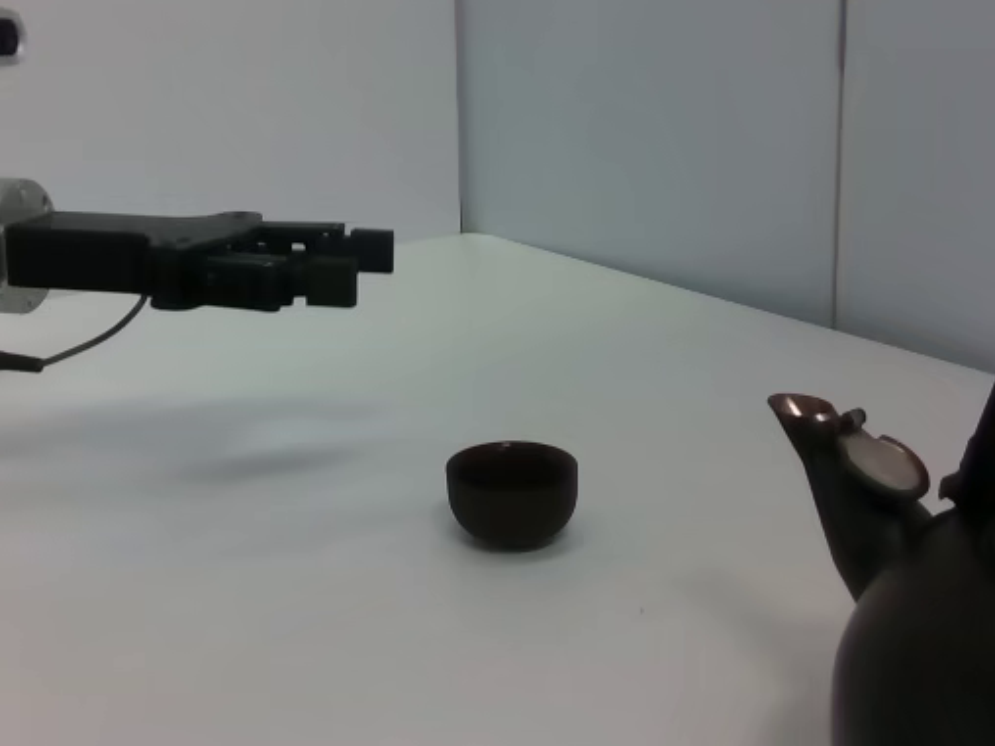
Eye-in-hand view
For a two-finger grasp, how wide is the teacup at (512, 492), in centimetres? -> Approximately 4.8 centimetres.
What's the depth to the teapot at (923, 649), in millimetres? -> It's 259 millimetres away.
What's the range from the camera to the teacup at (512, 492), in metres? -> The depth is 0.436 metres.
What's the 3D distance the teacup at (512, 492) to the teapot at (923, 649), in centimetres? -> About 19.1 centimetres apart.
